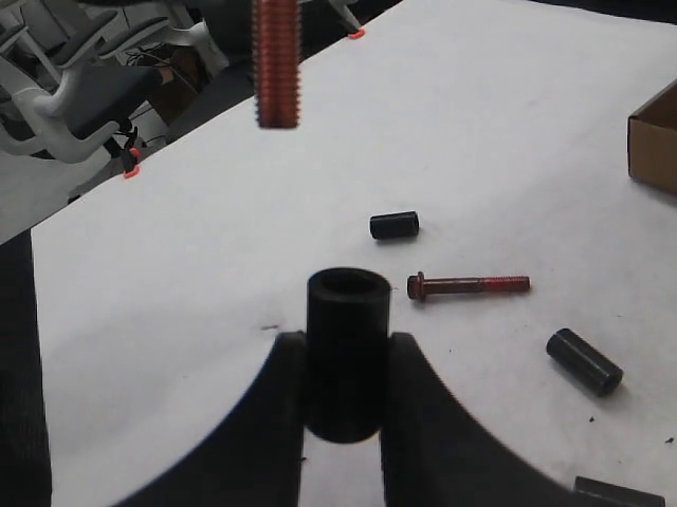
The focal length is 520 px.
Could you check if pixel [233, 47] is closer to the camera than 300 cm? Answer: yes
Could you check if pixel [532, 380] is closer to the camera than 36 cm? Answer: yes
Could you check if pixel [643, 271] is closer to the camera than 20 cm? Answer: no
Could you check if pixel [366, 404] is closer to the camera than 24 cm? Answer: yes
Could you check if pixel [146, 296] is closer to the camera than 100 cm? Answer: yes
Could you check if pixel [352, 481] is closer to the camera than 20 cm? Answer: no
